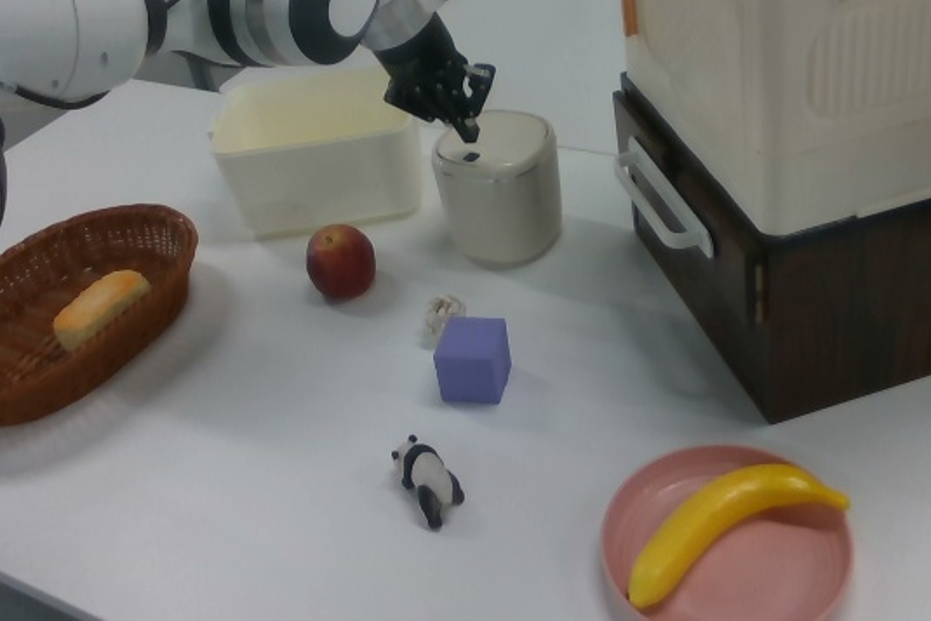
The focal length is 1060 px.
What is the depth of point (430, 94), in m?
1.085
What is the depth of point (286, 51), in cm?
87.6
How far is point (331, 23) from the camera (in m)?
0.866
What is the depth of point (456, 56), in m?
1.050
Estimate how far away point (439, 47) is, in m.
1.024
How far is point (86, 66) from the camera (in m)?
0.673
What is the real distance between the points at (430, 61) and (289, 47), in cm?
18.4
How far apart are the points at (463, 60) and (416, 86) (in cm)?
5.5
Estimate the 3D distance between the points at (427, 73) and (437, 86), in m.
0.034
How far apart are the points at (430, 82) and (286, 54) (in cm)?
21.7
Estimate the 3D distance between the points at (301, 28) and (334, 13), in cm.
3.0
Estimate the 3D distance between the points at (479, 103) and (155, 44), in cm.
33.7
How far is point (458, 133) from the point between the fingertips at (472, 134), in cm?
2.2
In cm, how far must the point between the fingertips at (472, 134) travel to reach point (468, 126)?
2.5
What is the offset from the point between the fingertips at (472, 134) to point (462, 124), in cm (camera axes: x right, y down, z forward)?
-0.9, -0.9, -3.1
